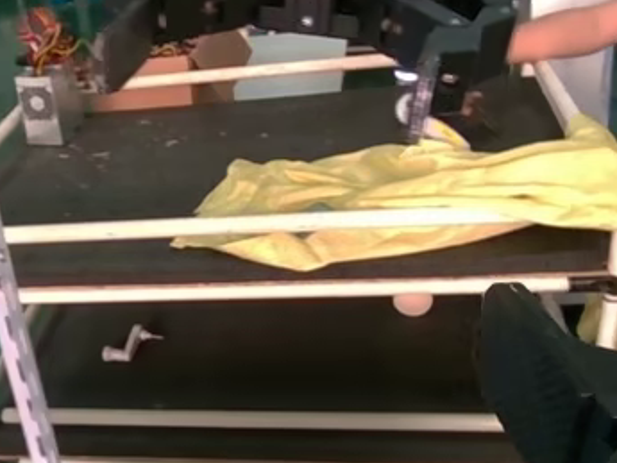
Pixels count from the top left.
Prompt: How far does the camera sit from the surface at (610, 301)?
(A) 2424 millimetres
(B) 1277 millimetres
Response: B

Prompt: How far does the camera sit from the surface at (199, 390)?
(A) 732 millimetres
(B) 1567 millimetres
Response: B

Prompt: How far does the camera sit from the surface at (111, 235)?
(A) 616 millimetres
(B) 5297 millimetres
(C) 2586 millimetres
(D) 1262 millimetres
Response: D

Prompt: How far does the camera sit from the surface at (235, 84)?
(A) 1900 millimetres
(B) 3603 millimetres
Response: A

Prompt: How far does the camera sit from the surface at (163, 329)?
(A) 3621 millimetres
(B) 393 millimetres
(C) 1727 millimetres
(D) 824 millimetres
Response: C

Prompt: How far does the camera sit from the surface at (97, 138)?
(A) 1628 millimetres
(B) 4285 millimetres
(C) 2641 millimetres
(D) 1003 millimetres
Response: A

